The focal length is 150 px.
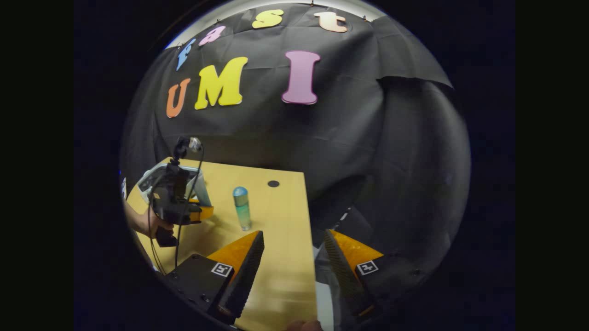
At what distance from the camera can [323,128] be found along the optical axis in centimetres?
67.8

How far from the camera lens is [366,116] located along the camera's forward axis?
2.042 feet

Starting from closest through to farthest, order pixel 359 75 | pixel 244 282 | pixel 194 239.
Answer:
pixel 244 282, pixel 194 239, pixel 359 75

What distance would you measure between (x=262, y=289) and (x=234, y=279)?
0.994 feet

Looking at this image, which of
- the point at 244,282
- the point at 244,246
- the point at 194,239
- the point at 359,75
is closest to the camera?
the point at 244,282

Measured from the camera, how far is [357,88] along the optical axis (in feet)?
1.815

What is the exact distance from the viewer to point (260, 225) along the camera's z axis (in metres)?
0.466

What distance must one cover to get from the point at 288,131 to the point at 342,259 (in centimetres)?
69.1

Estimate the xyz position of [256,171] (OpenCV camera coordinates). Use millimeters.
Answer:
(-181, -49, 764)

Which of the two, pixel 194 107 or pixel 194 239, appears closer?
pixel 194 239

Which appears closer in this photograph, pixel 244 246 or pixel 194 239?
pixel 244 246

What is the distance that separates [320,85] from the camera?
563 mm

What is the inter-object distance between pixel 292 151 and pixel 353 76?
54.5 cm

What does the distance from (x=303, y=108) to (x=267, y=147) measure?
28.0cm

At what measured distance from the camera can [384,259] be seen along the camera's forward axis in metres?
0.070

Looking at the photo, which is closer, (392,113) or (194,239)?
(194,239)

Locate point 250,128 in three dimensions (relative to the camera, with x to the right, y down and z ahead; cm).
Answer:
(-20.6, -28.8, 69.3)

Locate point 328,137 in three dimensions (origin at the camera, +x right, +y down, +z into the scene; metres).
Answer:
(0.176, -0.236, 0.702)

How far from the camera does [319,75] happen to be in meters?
0.532

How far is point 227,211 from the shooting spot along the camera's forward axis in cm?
49.9

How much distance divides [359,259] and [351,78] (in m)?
0.790

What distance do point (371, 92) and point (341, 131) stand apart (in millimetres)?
294

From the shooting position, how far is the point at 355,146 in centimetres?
72.0
